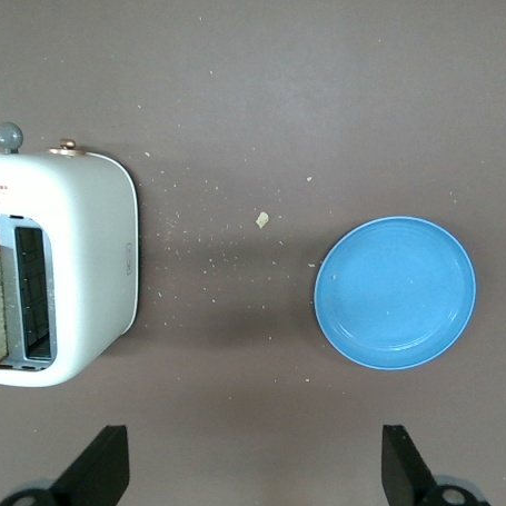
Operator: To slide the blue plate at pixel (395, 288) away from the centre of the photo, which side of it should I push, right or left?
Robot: Left.
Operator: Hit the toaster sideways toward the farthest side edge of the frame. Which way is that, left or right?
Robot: Right.
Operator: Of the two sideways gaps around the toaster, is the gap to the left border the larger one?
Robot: No.
